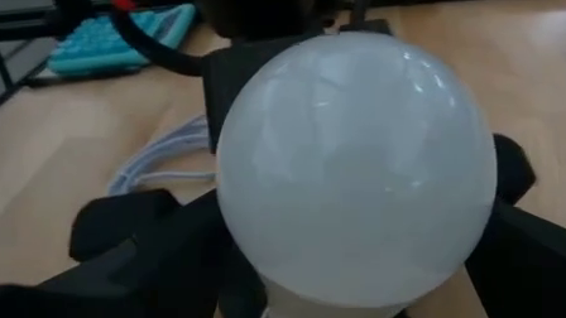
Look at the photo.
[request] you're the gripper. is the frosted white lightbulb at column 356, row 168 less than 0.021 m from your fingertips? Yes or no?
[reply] No
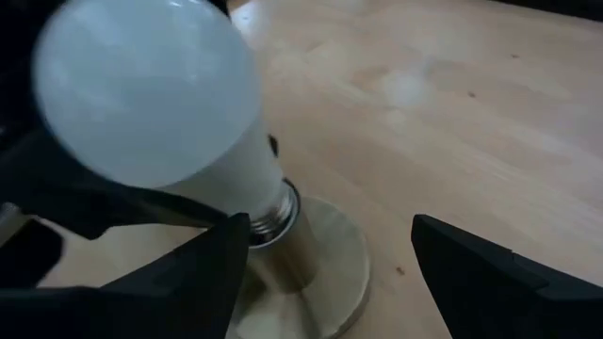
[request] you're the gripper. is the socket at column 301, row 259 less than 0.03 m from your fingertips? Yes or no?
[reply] No
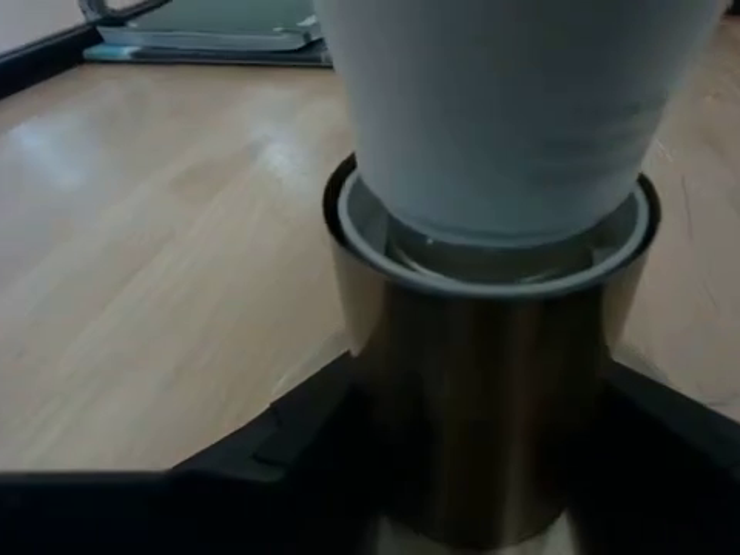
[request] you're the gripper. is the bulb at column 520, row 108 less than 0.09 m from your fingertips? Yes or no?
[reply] Yes
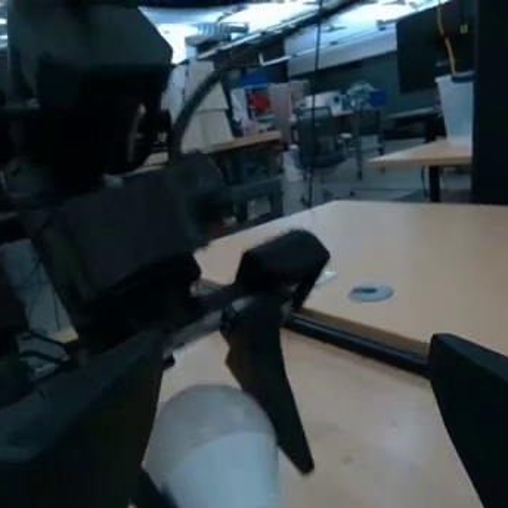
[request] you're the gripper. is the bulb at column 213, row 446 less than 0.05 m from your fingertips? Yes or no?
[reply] No
